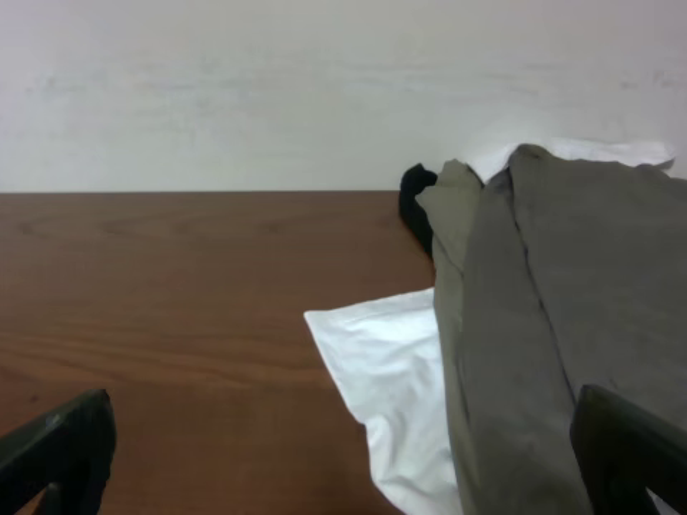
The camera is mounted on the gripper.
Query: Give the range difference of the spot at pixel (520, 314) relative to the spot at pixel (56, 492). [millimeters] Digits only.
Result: 245
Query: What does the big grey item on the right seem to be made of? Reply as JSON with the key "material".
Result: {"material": "fabric"}
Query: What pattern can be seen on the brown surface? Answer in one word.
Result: woodgrain
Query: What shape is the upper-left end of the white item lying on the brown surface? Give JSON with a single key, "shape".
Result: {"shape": "pointed corner"}
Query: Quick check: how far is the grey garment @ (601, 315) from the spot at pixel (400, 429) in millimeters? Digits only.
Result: 162
